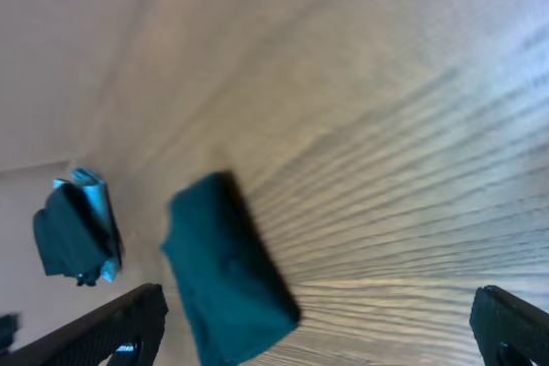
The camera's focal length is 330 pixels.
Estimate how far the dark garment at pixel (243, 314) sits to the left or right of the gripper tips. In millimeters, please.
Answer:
For the dark garment at pixel (243, 314): 77 mm left.
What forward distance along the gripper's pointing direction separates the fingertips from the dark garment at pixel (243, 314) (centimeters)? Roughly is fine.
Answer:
Looks like 17 cm.
